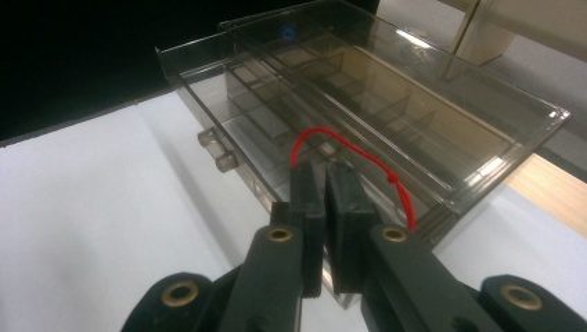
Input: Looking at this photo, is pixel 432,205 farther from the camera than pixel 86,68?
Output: no
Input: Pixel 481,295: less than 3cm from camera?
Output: no
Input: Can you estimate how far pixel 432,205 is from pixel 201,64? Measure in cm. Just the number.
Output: 22.6
